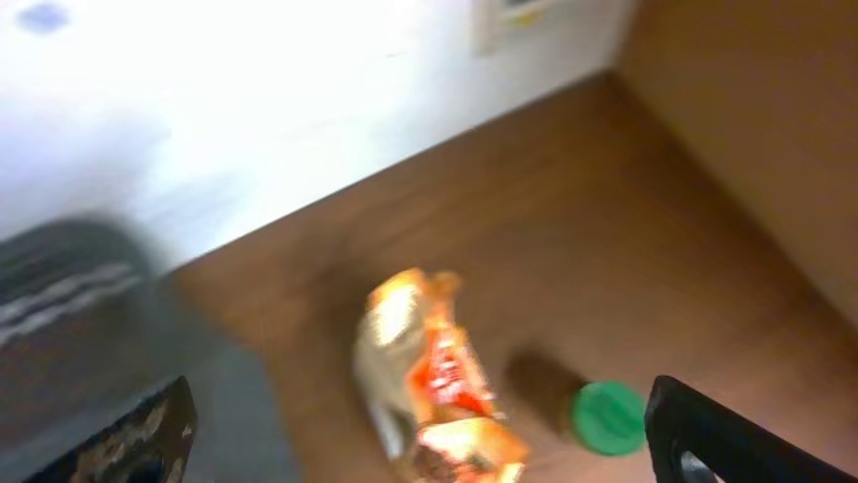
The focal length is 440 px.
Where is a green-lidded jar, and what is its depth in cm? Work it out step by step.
Position in the image: (606, 411)
Edges: (607, 381), (607, 455)
Apparent size = 455 - 381 = 74 px
Physical size: about 6.3 cm
Distance from the camera = focal length * physical size / apparent size = 440 * 6.3 / 74 = 37.5 cm
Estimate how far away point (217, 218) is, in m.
0.537
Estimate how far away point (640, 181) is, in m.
0.580
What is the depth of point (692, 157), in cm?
58.9
